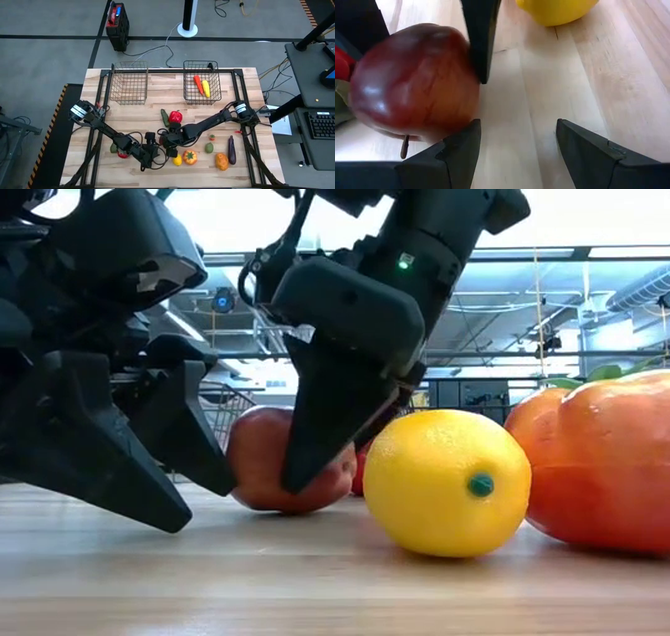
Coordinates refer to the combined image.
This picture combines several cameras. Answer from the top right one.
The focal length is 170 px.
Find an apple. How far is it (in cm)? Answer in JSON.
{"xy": [414, 84], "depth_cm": 8.0}
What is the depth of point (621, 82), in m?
0.118
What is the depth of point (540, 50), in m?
0.142
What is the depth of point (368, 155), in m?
0.135
